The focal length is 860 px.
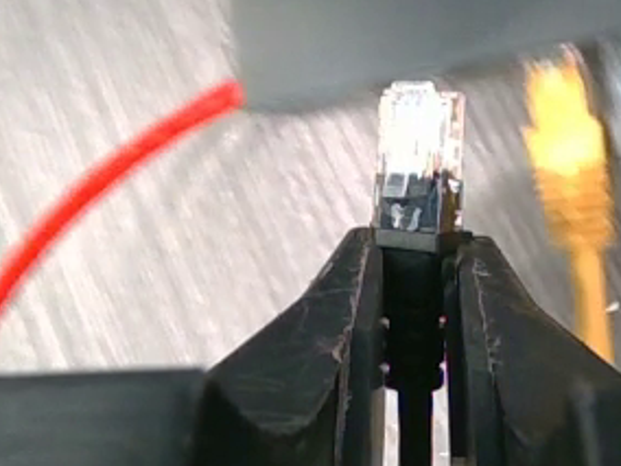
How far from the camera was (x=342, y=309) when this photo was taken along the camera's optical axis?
0.11 meters

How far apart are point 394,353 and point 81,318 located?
131mm

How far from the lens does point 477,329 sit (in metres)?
0.10

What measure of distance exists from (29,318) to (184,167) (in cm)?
6.8

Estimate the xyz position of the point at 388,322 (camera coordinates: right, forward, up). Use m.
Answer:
(0.012, 0.128, -0.013)

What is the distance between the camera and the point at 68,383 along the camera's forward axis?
37 millimetres

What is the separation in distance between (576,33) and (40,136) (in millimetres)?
157

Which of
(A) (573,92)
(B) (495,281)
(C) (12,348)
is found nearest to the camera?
(B) (495,281)

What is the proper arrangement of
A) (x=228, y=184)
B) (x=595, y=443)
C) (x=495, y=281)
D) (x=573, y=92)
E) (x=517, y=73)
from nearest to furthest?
(x=595, y=443)
(x=495, y=281)
(x=573, y=92)
(x=517, y=73)
(x=228, y=184)

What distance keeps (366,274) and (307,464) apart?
63mm

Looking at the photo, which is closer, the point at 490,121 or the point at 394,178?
the point at 394,178

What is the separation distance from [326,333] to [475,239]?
0.05m

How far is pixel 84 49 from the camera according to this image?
0.23 metres

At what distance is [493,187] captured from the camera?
0.578 feet

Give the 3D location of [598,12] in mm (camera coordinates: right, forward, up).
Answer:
(47, 133, 36)

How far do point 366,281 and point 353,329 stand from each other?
1.9 centimetres

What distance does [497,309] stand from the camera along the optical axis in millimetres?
103

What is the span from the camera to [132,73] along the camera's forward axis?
22.3 cm

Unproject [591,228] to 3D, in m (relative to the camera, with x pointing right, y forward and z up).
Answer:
(0.048, 0.142, 0.001)

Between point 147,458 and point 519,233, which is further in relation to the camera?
point 519,233

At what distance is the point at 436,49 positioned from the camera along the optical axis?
5.81 inches

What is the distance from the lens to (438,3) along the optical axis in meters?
0.15

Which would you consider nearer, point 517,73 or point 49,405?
point 49,405
